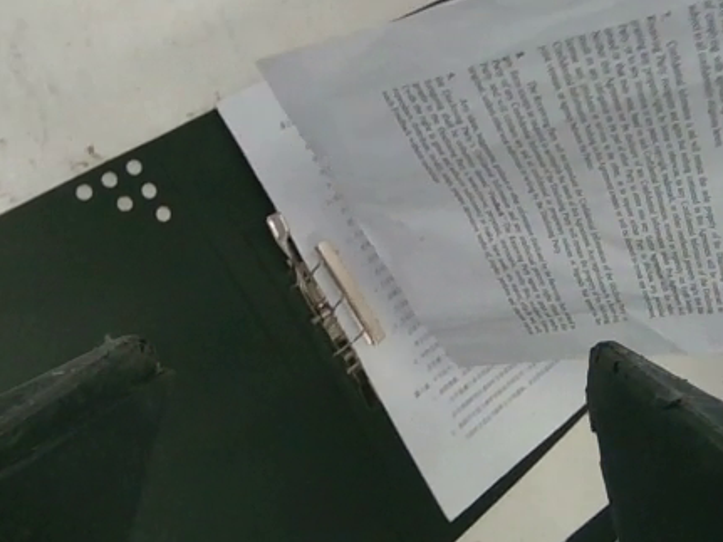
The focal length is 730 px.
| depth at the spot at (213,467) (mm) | 404 |
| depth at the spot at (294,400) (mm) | 428 |
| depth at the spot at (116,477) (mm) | 127 |
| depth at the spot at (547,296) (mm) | 335 |
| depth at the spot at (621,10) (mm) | 221 |
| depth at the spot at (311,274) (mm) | 435 |
